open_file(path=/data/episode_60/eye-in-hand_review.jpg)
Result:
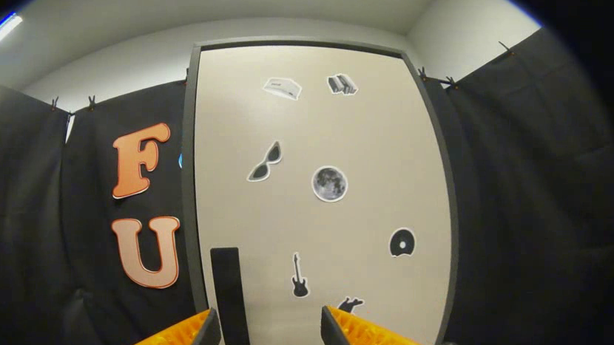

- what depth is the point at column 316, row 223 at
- about 246 millimeters
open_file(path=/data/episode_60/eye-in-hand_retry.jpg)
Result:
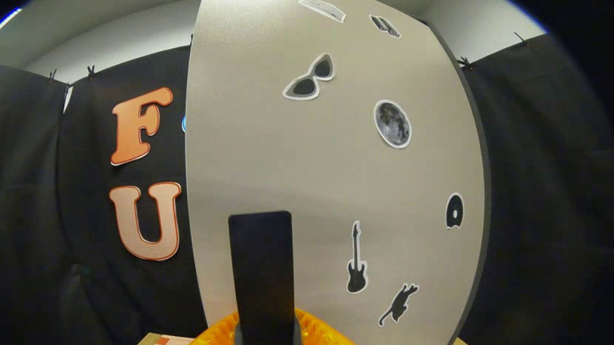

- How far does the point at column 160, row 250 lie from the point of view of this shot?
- about 619 millimeters
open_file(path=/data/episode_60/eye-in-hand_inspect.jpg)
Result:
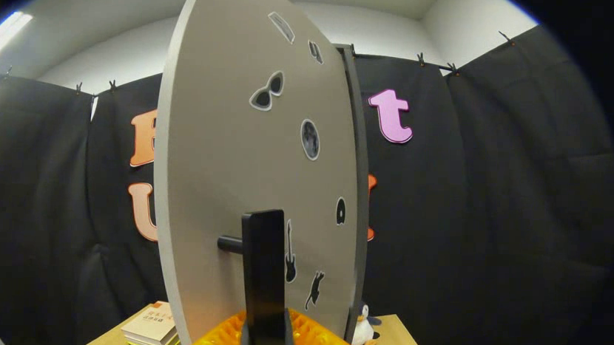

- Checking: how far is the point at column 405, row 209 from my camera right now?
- about 868 millimeters
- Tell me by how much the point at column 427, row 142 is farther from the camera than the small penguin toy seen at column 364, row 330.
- about 346 millimeters
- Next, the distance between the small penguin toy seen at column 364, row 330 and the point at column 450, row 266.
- about 521 millimeters
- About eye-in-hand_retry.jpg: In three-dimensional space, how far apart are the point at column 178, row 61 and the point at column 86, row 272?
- about 988 millimeters
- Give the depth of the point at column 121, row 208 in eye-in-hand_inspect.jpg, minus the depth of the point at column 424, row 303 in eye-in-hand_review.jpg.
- 601 millimeters
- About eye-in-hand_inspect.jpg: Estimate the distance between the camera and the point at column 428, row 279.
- about 822 millimeters
